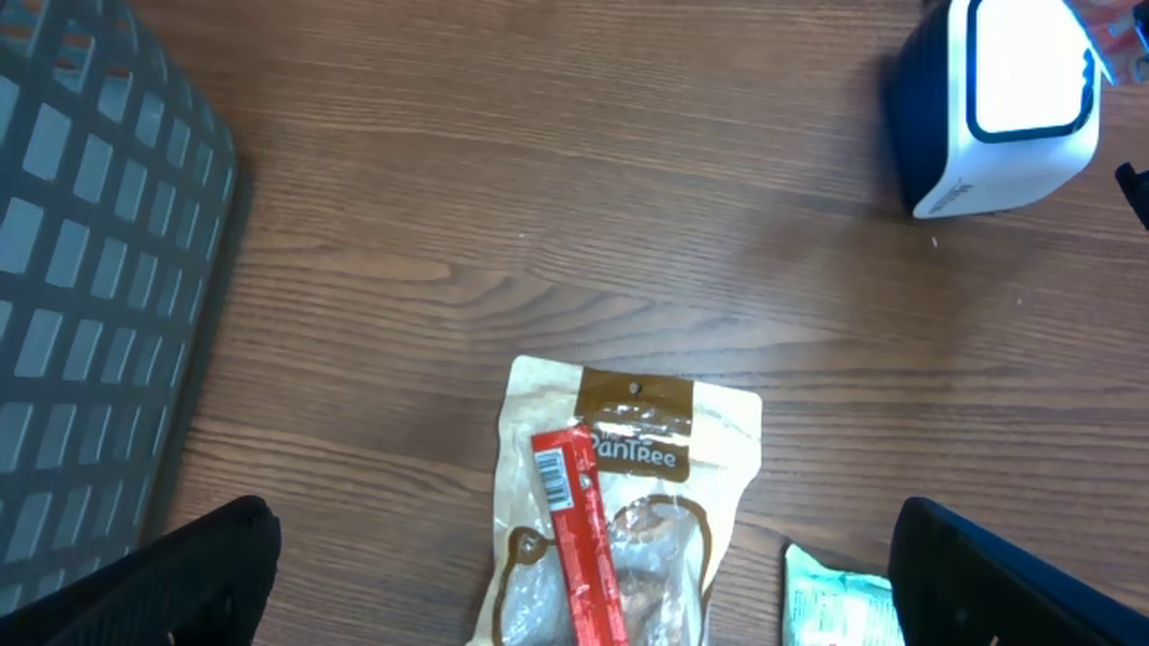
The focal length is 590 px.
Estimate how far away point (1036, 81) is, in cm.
32.4
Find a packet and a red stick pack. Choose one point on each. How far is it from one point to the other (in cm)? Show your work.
Packet: at (675, 427), depth ≈ 34.2 cm
Red stick pack: at (564, 447), depth ≈ 32.6 cm
Gap in the image plane ≈ 6.5 cm
Depth gap = 34.2 − 32.6 = 1.6 cm
Total distance = √(gap in the image plane² + depth gap²) = √(6.5² + 1.6²) = 6.7 cm
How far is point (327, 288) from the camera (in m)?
0.372
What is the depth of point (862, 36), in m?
0.409
